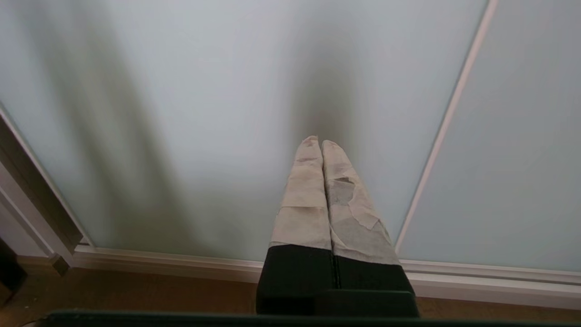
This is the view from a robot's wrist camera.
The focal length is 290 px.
| range to the wooden floor seen at 135,291 | 792 millimeters. |
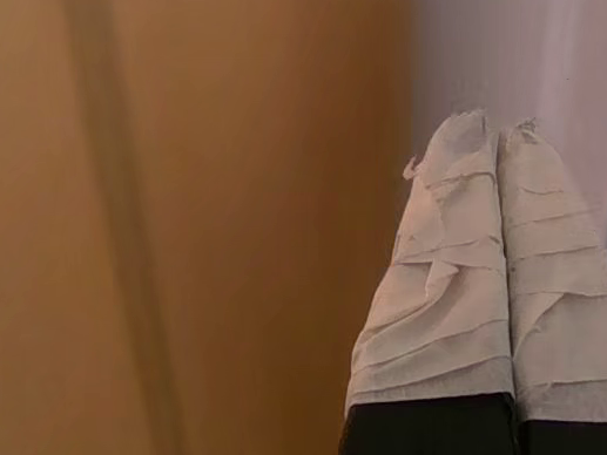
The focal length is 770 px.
| range to pixel 213,208 | 387 millimeters. |
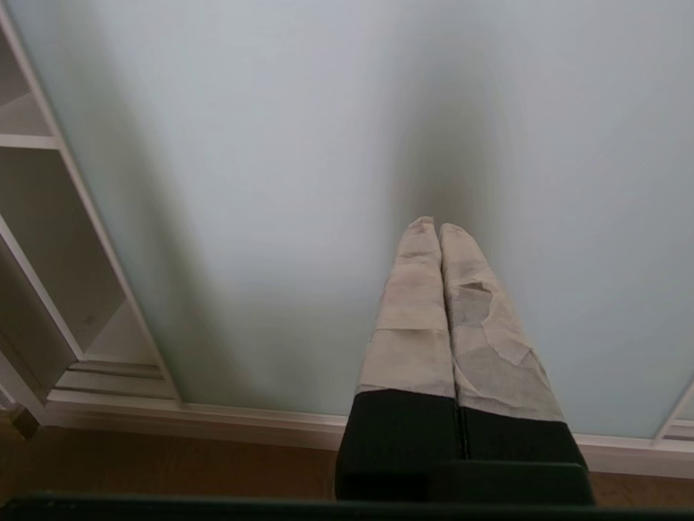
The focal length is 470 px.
| range to the white bottom rail seen at 230,419 | 813 millimeters. |
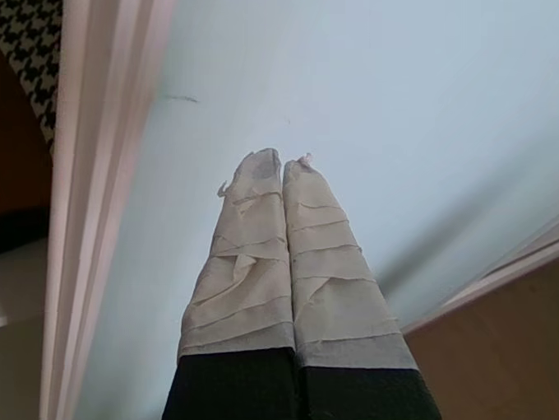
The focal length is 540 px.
| range to pixel 143,81 | 160 millimeters. |
